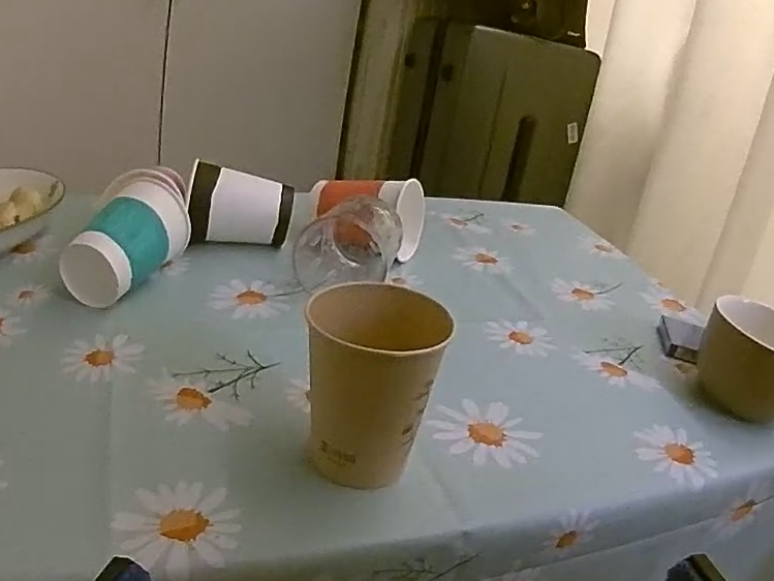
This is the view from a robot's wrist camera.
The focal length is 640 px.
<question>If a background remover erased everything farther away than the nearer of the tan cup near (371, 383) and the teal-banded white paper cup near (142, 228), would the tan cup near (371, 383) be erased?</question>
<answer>no</answer>
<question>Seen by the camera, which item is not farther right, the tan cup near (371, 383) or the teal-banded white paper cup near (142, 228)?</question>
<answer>the teal-banded white paper cup</answer>
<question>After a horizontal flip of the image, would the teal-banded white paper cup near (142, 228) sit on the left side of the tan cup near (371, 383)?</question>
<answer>no</answer>
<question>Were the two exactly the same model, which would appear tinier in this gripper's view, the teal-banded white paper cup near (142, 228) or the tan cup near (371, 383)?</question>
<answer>the teal-banded white paper cup</answer>
